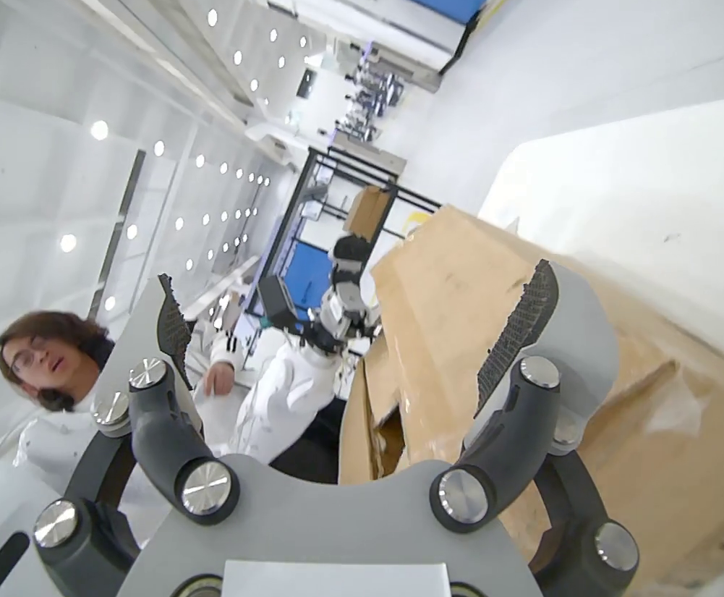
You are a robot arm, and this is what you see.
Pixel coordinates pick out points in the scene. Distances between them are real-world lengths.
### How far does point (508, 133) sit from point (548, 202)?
1.96 meters.

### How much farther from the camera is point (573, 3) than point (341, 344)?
1.21 meters.

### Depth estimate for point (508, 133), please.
2.08 meters.

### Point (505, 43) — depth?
2.55 meters.

